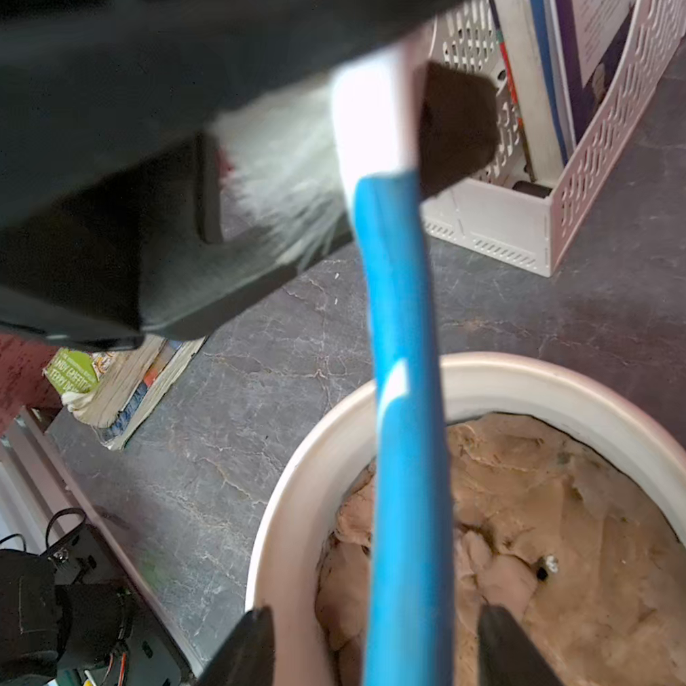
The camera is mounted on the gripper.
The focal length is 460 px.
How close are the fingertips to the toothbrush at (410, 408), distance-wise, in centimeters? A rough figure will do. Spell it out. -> six centimetres
